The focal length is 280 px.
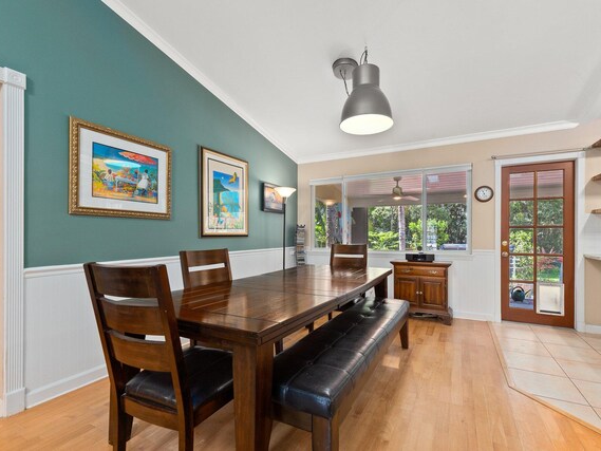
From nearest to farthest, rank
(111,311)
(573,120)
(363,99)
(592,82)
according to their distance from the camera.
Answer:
(111,311), (363,99), (592,82), (573,120)

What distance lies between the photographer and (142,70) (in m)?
2.66

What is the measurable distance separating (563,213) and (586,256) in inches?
21.1

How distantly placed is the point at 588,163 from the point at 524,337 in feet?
6.98

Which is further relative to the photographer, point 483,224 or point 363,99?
point 483,224

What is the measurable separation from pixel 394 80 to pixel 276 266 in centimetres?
298

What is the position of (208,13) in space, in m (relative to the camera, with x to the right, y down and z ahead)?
(-0.76, -1.78, 2.42)

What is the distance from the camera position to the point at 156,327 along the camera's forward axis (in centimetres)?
113

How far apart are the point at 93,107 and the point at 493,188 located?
4.35 metres

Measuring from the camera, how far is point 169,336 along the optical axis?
43.6 inches

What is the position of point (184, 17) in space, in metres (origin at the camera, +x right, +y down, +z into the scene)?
(-1.00, -1.80, 2.51)

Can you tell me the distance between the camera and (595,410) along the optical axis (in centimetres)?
175

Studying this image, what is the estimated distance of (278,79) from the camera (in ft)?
10.1

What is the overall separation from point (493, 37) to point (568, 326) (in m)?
3.38

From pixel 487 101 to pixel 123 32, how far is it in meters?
3.62

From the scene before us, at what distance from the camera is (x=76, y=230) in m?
2.23

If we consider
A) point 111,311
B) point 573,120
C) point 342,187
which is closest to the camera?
point 111,311

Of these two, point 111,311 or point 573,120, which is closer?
point 111,311

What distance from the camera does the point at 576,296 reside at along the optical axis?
3199 millimetres

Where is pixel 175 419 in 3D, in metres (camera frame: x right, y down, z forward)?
(-0.51, 0.79, 1.19)

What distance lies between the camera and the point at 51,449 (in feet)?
5.15

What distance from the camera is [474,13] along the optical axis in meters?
2.05

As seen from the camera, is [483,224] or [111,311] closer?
[111,311]
